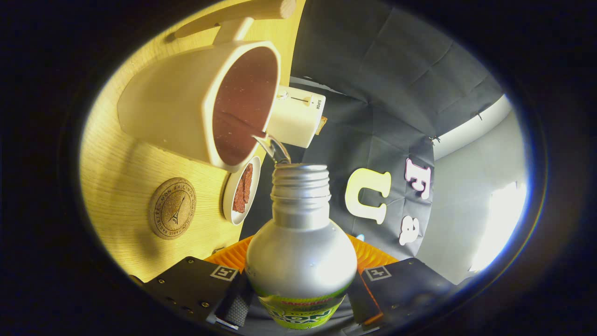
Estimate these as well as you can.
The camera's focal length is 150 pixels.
Point column 427, row 187 — depth?
90.2 cm.
From where the camera stands, is point column 406, row 238 or point column 273, row 72 closer?
Point column 273, row 72.
what is distance of point column 297, row 111 to the camera
34.7 cm.
Compute the norm of the vector from point column 274, row 228 to point column 348, row 132.
83.6 cm.
What's the camera's distance to point column 235, row 177?
27.4 cm.
So is point column 274, row 228 further from the camera than 10 cm, would you say?
No.
